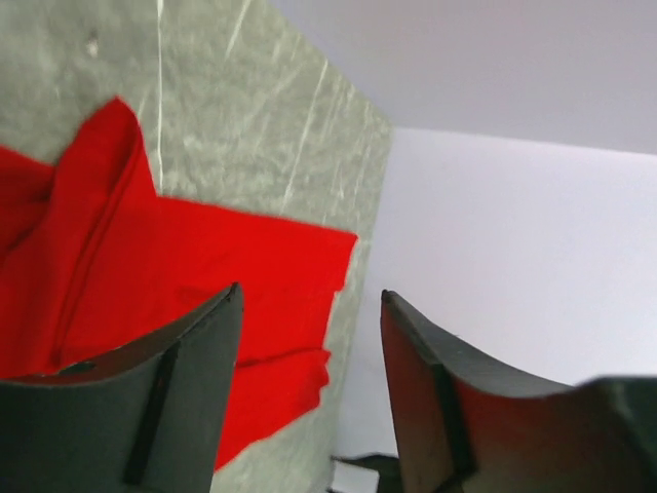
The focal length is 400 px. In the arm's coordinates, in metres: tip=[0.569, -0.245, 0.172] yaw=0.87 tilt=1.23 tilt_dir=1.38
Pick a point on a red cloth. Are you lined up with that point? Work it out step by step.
Red cloth: at (106, 259)
Spot straight below the gripper: (69, 242)
Error right in the picture ≈ 0.018 m
Error up in the picture ≈ -0.017 m
Picture right, in the arm's axes = (cos(yaw), sin(yaw)) = (cos(0.87), sin(0.87)) = (0.645, 0.764)
Picture up, in the arm's axes = (-sin(yaw), cos(yaw)) = (-0.764, 0.645)
Move = error right * picture right + error up * picture up = 0.018 * (0.645, 0.764) + (-0.017) * (-0.764, 0.645) = (0.025, 0.003) m
New position = tip + move = (0.569, -0.245) + (0.025, 0.003) = (0.594, -0.242) m
Length of the move = sqrt(0.025^2 + 0.003^2) = 0.025 m
Lined up (within 0.02 m)? 0.025 >= 0.02, so no
